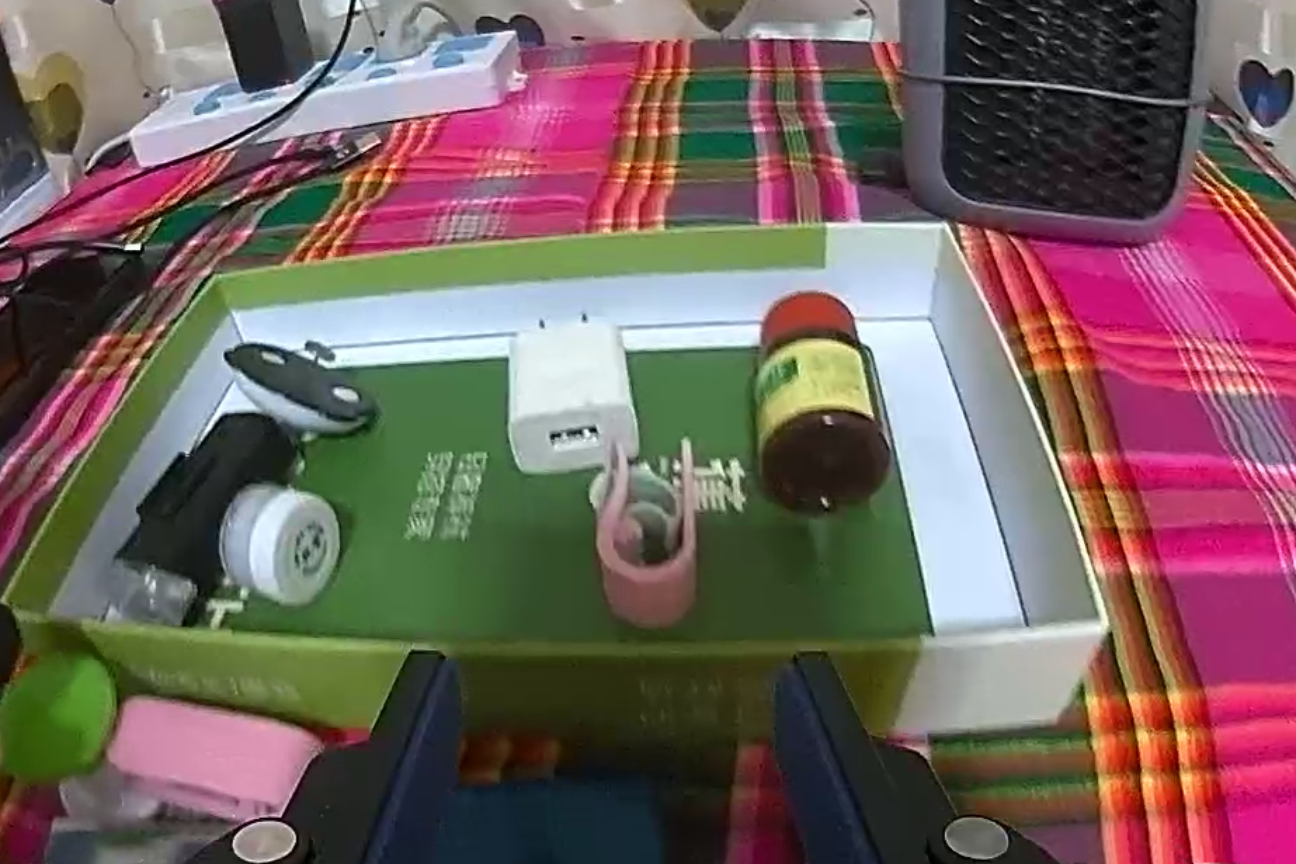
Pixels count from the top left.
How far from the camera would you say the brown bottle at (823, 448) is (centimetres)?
about 19.3 cm

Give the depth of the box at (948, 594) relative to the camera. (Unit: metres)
about 0.185 m

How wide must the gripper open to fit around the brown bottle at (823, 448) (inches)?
about 1.1 in

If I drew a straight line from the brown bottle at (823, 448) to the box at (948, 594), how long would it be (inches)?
about 1.8 in

